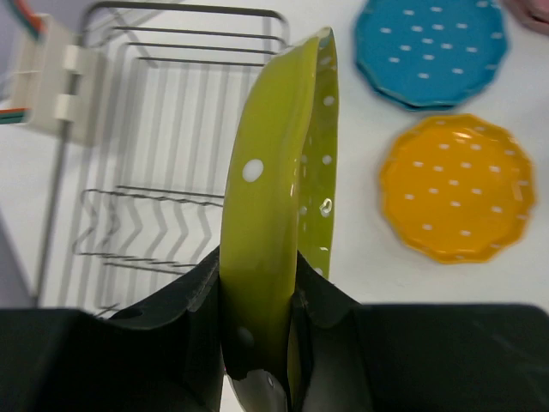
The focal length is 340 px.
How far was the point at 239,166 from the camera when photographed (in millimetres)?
104

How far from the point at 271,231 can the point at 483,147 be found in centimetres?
43.8

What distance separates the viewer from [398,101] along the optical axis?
433 mm

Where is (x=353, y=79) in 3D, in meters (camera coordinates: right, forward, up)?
(0.117, 0.472, 0.187)

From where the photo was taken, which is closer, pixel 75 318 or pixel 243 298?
pixel 75 318

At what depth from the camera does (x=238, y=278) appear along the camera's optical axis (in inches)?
3.92

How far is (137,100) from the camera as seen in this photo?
0.491 meters

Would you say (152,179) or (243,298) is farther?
(152,179)

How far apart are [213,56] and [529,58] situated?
44.0 centimetres

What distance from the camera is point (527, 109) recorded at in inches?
17.53

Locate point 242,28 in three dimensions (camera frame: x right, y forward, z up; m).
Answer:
(-0.042, 0.495, 0.271)

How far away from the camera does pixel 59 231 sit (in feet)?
1.615

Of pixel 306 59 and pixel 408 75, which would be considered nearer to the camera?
pixel 306 59

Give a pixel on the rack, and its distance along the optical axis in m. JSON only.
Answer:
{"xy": [164, 129], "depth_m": 0.484}

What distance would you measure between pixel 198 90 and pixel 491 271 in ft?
1.545

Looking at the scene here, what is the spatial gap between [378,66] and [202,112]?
0.250 m

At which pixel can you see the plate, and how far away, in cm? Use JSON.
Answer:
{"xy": [269, 197], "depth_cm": 9.7}

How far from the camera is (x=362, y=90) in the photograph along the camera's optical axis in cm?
46.9

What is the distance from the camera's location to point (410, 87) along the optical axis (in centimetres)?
43.3
